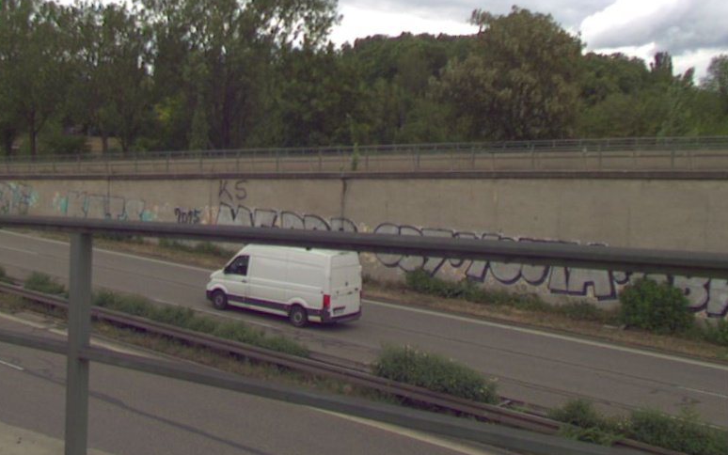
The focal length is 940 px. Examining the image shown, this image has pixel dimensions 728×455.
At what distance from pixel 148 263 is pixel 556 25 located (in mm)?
23120

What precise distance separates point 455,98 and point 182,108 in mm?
31678

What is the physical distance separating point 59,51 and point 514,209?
35.8 m

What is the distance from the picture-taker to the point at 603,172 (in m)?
34.8

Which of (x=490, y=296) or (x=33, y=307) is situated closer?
(x=33, y=307)

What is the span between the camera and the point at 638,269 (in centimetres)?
3447

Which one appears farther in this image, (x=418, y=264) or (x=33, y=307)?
(x=418, y=264)

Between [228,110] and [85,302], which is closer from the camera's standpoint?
[85,302]

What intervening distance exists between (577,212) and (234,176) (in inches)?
661

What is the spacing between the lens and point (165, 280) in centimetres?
3984

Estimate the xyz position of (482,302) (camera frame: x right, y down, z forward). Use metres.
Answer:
(4.40, 2.70, 37.16)

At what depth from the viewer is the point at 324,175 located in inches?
1634

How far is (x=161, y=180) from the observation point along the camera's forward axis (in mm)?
47715

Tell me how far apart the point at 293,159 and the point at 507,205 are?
1959 centimetres

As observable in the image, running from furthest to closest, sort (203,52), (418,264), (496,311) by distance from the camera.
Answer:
(203,52) → (418,264) → (496,311)

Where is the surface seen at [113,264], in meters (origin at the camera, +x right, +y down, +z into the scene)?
(-11.82, 1.73, 43.48)

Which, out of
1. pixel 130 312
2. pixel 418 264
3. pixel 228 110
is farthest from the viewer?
pixel 228 110

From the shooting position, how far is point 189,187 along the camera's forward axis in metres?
46.7

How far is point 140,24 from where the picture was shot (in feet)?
209

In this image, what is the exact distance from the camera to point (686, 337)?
1301 inches

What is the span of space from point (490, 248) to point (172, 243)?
696 inches

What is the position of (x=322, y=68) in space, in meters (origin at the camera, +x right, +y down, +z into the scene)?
(-2.44, -8.93, 53.72)

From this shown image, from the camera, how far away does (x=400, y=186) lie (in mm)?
39638
